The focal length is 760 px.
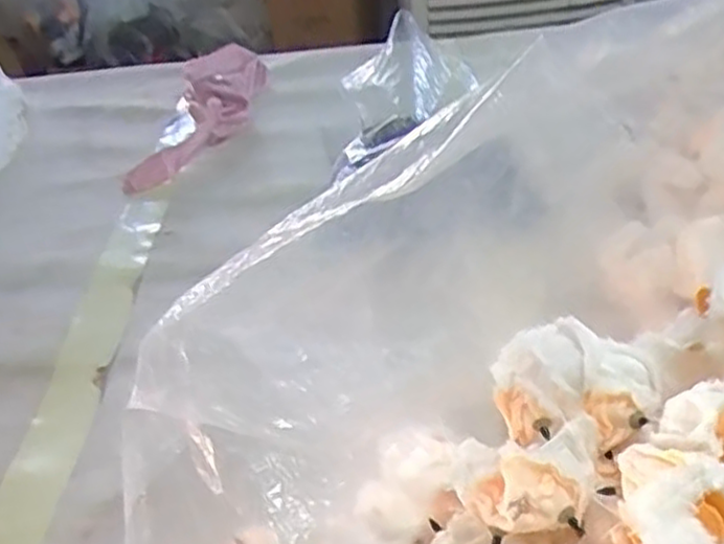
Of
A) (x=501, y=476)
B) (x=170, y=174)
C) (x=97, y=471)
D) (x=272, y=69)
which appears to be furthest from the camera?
(x=272, y=69)

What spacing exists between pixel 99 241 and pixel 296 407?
1.349ft

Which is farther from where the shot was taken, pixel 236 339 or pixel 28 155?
pixel 28 155

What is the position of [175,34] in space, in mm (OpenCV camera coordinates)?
(-617, -786, 2523)

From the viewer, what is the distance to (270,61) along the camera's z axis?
1014 mm

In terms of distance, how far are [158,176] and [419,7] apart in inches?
59.24

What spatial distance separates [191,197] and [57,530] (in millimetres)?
351

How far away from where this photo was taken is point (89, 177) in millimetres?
783

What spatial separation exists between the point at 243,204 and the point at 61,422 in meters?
0.286

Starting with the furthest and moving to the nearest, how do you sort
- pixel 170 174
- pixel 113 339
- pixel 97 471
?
pixel 170 174, pixel 113 339, pixel 97 471

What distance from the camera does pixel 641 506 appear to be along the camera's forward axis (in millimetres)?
294

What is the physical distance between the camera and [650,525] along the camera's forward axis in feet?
0.942

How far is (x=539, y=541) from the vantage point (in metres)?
0.341

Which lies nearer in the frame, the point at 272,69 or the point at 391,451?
the point at 391,451

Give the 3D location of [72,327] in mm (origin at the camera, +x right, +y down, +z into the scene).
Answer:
(-221, 43, 584)

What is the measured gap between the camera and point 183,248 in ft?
2.260

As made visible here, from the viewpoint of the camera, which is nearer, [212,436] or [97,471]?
[212,436]

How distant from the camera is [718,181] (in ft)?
1.860

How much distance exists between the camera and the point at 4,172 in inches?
30.77

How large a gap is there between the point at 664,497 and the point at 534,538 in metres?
0.070

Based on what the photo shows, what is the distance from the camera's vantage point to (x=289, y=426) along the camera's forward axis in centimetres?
34.5

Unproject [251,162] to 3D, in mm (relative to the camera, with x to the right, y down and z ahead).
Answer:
(-111, -110, 766)

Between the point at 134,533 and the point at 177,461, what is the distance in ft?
0.111
